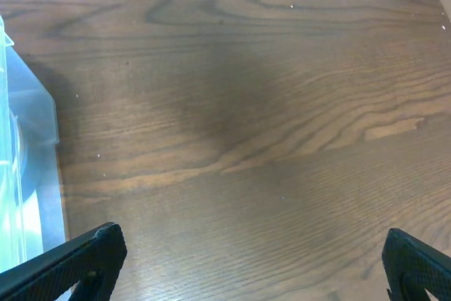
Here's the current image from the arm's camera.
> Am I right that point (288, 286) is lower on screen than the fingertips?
yes
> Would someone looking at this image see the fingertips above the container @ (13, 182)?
no
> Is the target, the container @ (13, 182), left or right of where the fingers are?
left
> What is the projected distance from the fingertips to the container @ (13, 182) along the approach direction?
0.10 meters
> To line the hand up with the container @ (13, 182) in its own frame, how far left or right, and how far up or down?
left: 0.18 meters, down: 0.04 meters
